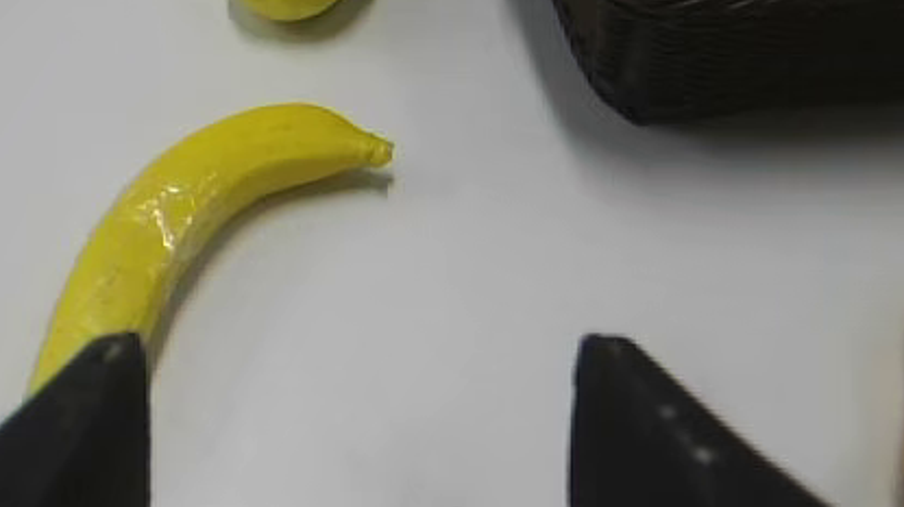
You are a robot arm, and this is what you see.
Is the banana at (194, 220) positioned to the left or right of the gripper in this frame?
left
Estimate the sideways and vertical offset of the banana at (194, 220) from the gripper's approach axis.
5.7 centimeters to the left, 9.4 centimeters down
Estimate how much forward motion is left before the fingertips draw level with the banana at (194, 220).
about 24.9 centimeters
